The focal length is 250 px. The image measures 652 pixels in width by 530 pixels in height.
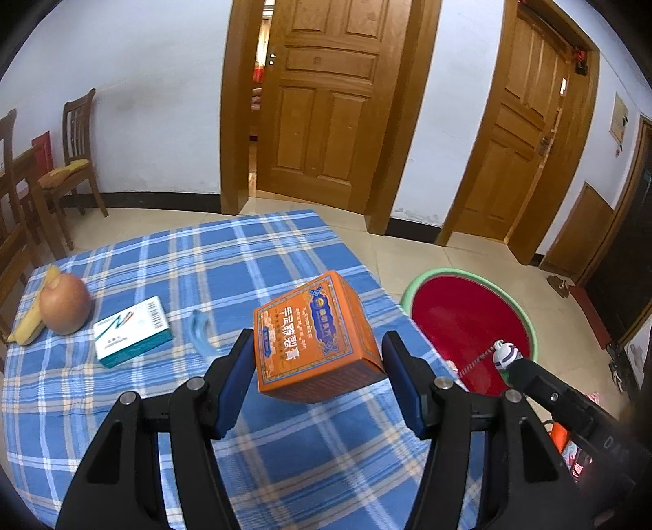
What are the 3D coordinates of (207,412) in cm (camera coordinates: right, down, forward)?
(-3.6, 4.4, 6.3)

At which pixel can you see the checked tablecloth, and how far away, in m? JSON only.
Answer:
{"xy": [261, 265], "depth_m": 0.317}

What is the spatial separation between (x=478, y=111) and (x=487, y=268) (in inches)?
39.19

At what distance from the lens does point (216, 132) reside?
1.077 metres

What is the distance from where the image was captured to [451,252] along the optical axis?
1473 mm

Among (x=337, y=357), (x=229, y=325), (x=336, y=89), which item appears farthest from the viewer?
(x=336, y=89)

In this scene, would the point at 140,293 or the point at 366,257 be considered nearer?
the point at 140,293

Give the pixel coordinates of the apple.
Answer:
[64,304]

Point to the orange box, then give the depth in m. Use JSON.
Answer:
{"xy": [316, 341], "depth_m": 0.096}

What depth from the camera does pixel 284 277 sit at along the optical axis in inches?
12.11

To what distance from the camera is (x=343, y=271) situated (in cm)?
33.3

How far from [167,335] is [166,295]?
0.064 m

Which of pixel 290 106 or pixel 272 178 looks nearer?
pixel 290 106

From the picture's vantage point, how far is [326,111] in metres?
1.250

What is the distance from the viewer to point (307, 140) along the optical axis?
4.571ft

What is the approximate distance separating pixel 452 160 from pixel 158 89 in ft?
5.407

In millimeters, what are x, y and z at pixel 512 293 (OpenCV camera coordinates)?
(1208, 152, 1261)

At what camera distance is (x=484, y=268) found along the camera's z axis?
1407 mm

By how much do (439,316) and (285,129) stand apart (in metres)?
1.413

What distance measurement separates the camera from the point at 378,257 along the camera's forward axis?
51.27 inches
